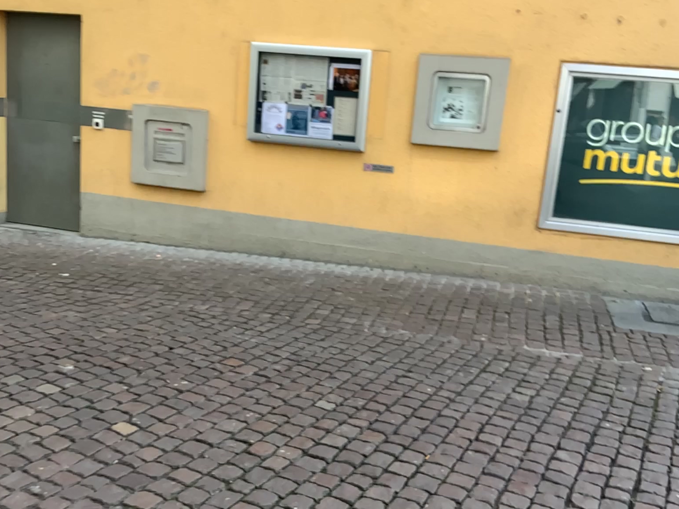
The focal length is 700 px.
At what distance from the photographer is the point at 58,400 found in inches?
121

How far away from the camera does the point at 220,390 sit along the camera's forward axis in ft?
10.8

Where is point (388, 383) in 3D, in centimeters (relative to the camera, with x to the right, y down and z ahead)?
(24, 64, 348)

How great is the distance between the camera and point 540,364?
387cm

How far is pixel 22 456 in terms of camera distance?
2.59 meters

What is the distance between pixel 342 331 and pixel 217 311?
85 centimetres

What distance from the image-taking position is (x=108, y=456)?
8.64ft

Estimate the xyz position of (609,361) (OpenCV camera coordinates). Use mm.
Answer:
(1531, 605, 3975)

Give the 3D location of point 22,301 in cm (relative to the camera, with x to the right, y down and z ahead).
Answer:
(-199, 30, 445)

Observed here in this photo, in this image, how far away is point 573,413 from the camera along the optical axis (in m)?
3.24

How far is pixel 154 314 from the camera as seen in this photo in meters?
4.39

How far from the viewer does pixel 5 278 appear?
16.5 ft

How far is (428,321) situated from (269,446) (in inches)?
78.1

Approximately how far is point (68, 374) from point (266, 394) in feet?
3.11

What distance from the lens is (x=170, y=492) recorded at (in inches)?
95.1
